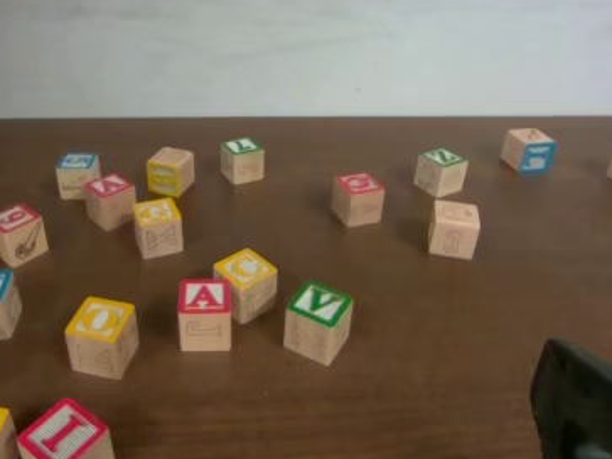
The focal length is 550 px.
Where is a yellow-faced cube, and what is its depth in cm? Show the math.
Pixel: (171, 166)
Opposite edges: (149, 172), (194, 172)
Size in pixels = 194 - 149 = 45 px
Physical size ≈ 4.0 cm
Distance from the camera = focal length · physical size / size in pixels = 550 · 4.0 / 45 = 48.9 cm
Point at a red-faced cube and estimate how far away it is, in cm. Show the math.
Pixel: (17, 228)
Opposite edges: (7, 210), (28, 258)
Size in pixels = √((28 - 7)² + (258 - 210)²) = 52 px
Physical size ≈ 3.8 cm
Distance from the camera = focal length · physical size / size in pixels = 550 · 3.8 / 52 = 40.2 cm
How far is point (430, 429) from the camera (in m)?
0.276
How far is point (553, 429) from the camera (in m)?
0.087
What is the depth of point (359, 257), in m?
0.401
